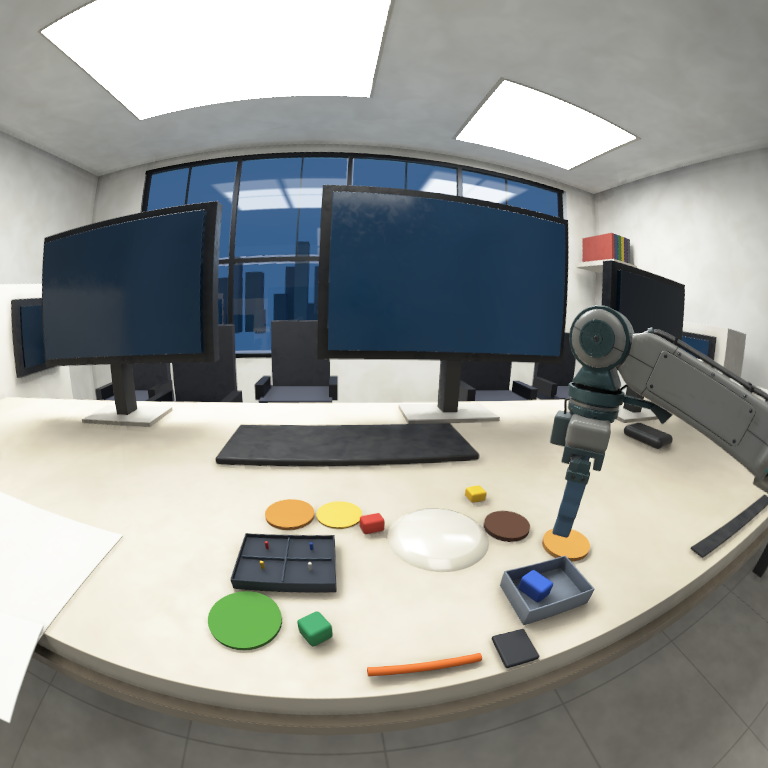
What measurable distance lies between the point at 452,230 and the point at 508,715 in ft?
5.46

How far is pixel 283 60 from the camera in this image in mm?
1582

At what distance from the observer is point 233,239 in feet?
10.69

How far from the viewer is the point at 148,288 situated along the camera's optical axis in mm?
933

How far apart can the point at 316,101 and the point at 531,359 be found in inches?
113.96

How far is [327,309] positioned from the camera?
1.12 m

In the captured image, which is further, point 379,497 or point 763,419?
point 379,497

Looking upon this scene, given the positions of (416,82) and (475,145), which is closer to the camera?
(416,82)

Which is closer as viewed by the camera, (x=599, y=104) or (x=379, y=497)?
(x=379, y=497)

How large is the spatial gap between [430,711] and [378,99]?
139.22 inches

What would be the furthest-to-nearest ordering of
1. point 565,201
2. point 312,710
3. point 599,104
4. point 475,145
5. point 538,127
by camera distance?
point 565,201 → point 475,145 → point 538,127 → point 599,104 → point 312,710

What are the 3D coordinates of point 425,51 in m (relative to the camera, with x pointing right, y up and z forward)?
(0.294, 2.354, 1.541)

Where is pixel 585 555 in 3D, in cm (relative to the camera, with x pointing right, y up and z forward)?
(36.3, -30.9, 47.7)

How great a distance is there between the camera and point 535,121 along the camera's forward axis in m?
2.26

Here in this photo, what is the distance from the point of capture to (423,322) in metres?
1.15

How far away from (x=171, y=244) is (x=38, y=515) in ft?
2.98

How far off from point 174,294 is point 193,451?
528 mm

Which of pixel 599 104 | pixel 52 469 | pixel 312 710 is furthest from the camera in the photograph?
pixel 599 104

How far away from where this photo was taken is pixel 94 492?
565 millimetres

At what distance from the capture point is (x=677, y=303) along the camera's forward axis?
3.822ft

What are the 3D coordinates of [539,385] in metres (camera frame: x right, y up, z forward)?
(1.296, -0.013, 2.606)

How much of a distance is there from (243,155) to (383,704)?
172.97 inches

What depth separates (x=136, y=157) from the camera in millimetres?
2591
